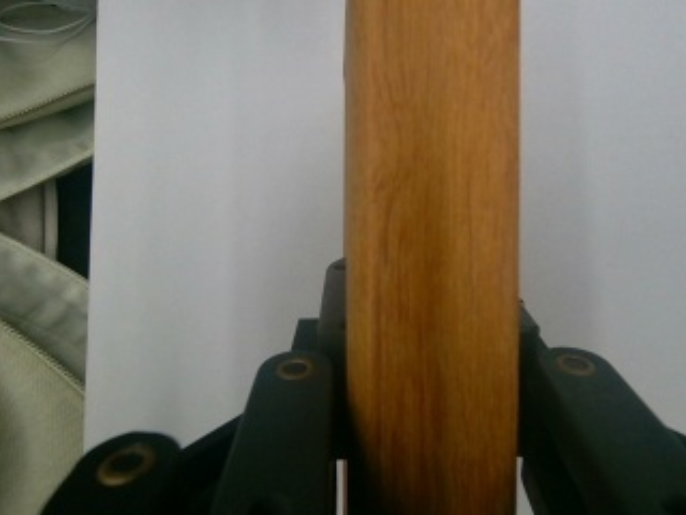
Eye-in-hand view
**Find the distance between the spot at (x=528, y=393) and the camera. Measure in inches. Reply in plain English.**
The spot at (x=528, y=393) has a depth from the camera of 2.9 inches.

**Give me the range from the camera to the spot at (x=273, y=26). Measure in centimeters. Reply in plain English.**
From the lens, the spot at (x=273, y=26) is about 25.1 centimeters away.

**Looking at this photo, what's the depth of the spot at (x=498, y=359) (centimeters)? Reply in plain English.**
The spot at (x=498, y=359) appears at a camera distance of 6.8 centimeters.

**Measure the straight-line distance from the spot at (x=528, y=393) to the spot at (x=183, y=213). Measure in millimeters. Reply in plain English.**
Going straight from the spot at (x=528, y=393) to the spot at (x=183, y=213) covers 215 millimeters.

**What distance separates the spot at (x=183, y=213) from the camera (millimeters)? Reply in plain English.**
Measured from the camera, the spot at (x=183, y=213) is 251 millimeters away.

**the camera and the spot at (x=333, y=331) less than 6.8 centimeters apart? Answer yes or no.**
No.

